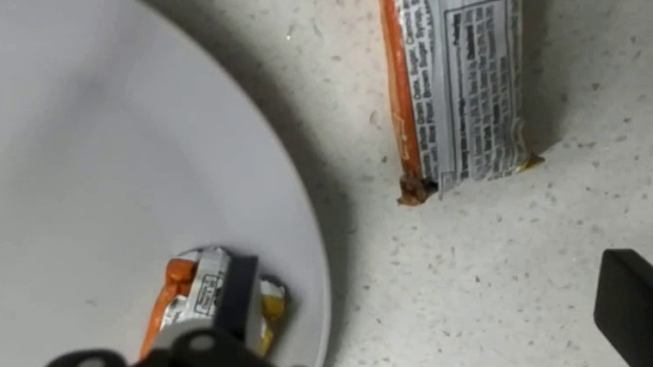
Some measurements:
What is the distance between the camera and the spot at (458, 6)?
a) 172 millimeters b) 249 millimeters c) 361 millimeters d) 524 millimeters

a

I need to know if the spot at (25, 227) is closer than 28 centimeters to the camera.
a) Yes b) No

a

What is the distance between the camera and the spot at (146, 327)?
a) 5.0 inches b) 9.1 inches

b

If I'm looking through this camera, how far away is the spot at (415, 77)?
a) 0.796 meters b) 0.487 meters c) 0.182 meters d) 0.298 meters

c

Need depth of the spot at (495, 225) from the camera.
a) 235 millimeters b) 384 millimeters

a

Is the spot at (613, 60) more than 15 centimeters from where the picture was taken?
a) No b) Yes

b

